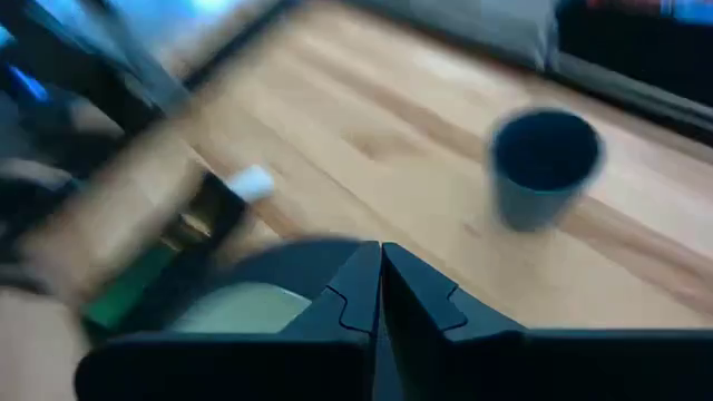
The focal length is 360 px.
### At what distance from the camera does the surface at (369, 89) appear in cm?
roughly 48.1 cm

### Find the depth of the surface at (21, 241). (Unit: cm)
roughly 51.1 cm

### What's the distance from my viewpoint to the surface at (115, 335) in cm?
roughly 39.7 cm

### Is the surface at (60, 198) less than 130 cm out from the lens? True or false?
true

